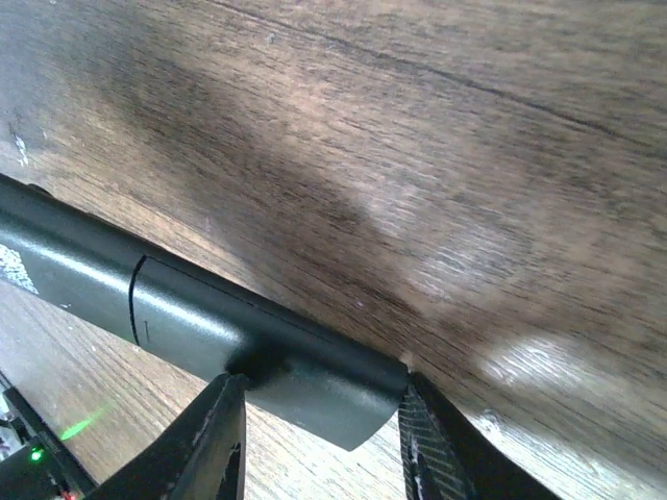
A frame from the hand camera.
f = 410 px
depth difference (the spot at [165, 144] farther than the spot at [568, 281])	5.4 centimetres
the spot at [214, 464] depth (from camera)	6.8 centimetres
the spot at [110, 405] camera distance	25.9 centimetres
depth reading for the spot at [90, 419]	30.3 centimetres
